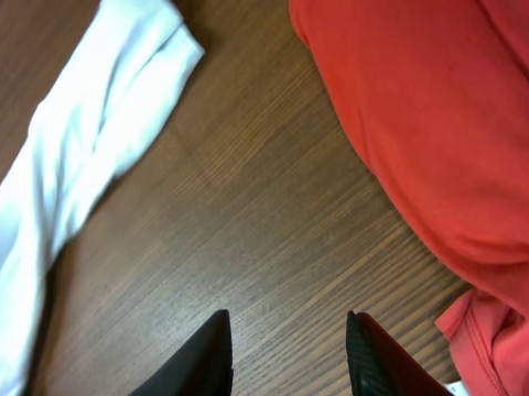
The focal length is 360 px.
<question>Moving the red T-shirt at (490,95) horizontally to reach the white cloth at (104,110): right or left?</question>
<answer>Left.</answer>
<question>Does the red T-shirt at (490,95) lie closer to the camera than the white cloth at (104,110), or farther from it?</question>
<answer>Closer.</answer>
